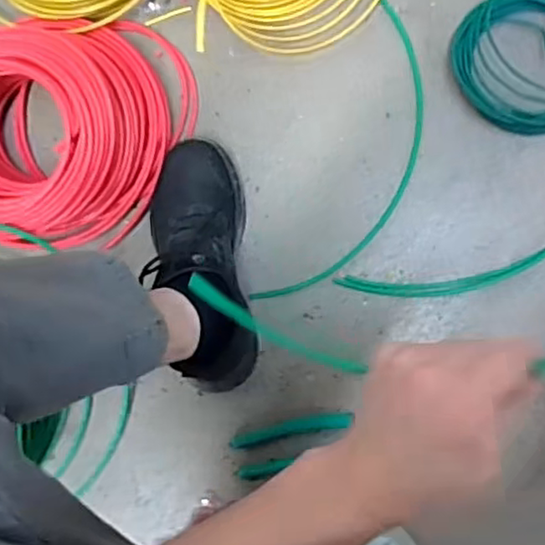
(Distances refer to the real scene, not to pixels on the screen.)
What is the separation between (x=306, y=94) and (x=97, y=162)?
0.257 meters

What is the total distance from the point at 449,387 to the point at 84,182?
0.502 meters

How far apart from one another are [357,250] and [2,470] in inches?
18.84

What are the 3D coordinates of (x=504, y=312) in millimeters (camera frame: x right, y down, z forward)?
(263, 44, 740)

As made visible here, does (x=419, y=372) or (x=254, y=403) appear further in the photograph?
(x=254, y=403)

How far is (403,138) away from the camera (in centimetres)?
75.0

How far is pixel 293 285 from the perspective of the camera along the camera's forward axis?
0.766 metres

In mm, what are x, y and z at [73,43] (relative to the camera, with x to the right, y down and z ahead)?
(-217, -251, 699)

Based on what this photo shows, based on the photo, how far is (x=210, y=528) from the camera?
35.2 centimetres

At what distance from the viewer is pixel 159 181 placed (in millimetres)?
759

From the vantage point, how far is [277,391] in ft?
2.451

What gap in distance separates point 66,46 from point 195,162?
0.185 m

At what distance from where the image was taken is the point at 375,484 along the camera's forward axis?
1.157 feet

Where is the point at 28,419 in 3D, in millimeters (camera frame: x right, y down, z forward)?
(-159, 94, 447)

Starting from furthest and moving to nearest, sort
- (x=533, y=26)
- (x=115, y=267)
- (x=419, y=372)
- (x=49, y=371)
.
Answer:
(x=533, y=26), (x=115, y=267), (x=49, y=371), (x=419, y=372)

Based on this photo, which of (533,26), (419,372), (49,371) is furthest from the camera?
(533,26)

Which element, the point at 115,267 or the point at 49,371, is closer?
the point at 49,371

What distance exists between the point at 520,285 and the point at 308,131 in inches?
11.88

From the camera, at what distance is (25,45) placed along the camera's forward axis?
2.130ft

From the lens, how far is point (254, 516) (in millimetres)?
355

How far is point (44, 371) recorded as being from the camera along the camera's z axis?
460mm

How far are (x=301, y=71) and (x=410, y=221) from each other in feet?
0.733

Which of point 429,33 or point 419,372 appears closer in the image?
point 419,372
